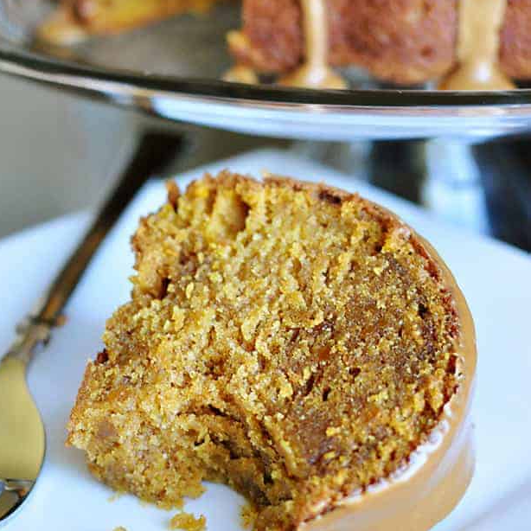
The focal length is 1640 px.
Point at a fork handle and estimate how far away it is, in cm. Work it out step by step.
Location: (92, 239)
Endpoints: (4, 360), (166, 132)
Span in pixels = √((166 − 4)² + (360 − 132)²) = 280 px
Actual span ≈ 7.5 cm
Depth = focal length × actual span / span in pixels = 1640 × 7.5 / 280 = 43.9 cm
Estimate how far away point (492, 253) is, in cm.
42.7
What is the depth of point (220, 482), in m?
0.362
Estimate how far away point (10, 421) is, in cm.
36.7
